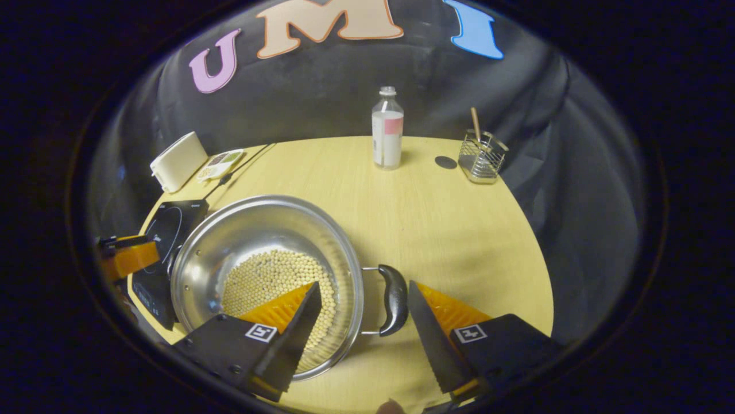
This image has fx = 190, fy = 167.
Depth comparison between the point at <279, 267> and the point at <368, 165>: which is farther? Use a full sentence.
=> Of the point at <279, 267> and the point at <368, 165>, the one with the larger depth is the point at <368, 165>.
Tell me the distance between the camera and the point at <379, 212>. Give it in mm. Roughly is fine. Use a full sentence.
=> The point at <379, 212> has a depth from the camera of 319 millimetres.
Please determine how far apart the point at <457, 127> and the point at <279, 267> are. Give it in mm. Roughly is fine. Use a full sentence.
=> A straight line from the point at <457, 127> to the point at <279, 267> would be 607 millimetres long.
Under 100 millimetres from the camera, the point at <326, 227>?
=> no
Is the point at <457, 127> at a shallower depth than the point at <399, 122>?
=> no
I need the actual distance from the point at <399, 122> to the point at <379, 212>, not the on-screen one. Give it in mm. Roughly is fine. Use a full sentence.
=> A string stretched from the point at <399, 122> to the point at <379, 212> would measure 199 millimetres.
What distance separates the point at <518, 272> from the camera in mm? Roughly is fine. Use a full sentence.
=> The distance between the lens and the point at <518, 272> is 216 millimetres.
